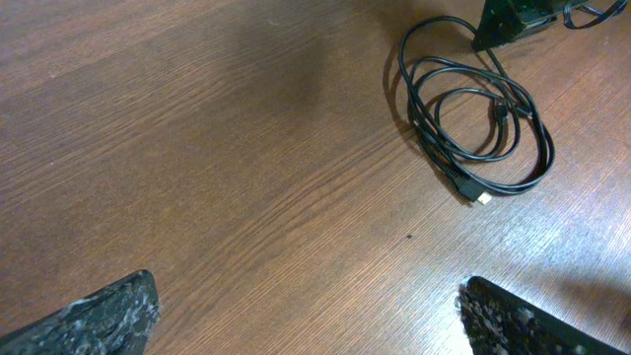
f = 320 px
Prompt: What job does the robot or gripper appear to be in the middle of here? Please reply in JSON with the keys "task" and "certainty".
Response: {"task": "possibly handling or picking up a coiled cable", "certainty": "low"}

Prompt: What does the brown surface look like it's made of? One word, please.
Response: Wood

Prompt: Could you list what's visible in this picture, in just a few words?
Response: Brown tabletop, coiled black cable, dark boxy object, gripper tips

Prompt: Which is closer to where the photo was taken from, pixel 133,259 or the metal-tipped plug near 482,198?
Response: Should be pixel 133,259.

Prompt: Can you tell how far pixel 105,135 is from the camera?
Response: About 30.7 cm from the camera.

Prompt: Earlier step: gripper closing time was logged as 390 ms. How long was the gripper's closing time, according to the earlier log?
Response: 390 ms

